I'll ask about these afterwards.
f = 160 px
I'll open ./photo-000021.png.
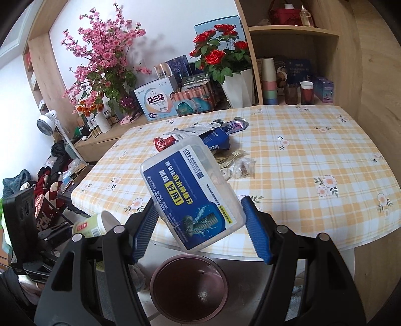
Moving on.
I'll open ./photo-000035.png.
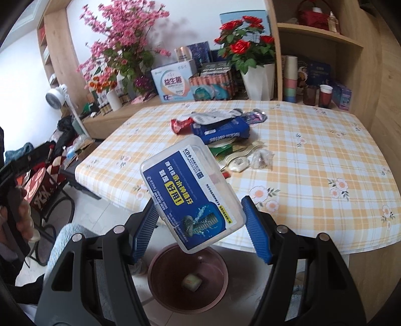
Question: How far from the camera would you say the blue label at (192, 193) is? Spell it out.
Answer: Ten centimetres.

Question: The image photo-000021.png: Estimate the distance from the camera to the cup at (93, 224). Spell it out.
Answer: Fifteen centimetres.

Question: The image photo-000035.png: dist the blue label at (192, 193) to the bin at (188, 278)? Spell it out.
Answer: Sixty-two centimetres.

